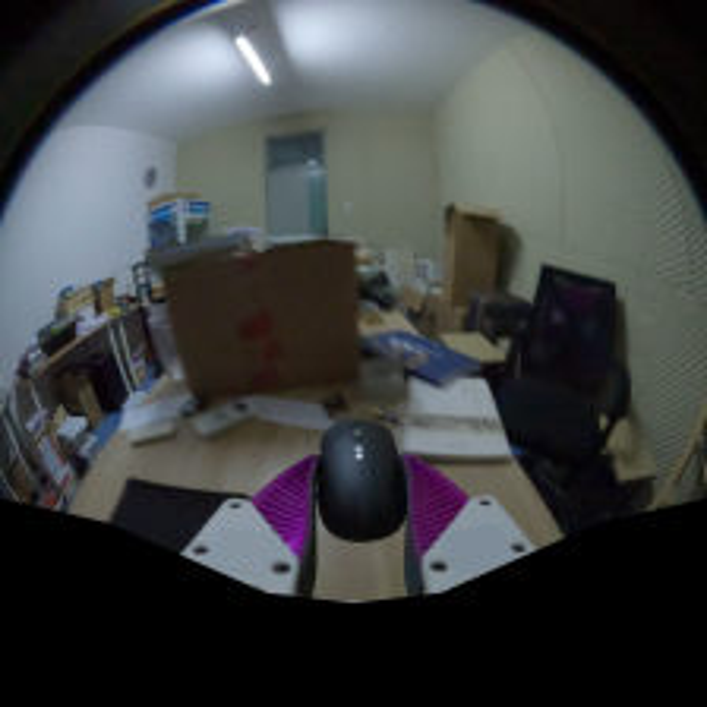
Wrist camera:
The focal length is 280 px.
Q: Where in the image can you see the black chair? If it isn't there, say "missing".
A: (569, 355)
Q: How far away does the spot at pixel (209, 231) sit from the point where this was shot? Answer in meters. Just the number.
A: 3.301
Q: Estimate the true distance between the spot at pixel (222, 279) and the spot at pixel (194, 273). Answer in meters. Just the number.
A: 0.065
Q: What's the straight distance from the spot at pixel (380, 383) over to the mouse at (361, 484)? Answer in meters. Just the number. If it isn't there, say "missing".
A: 0.423
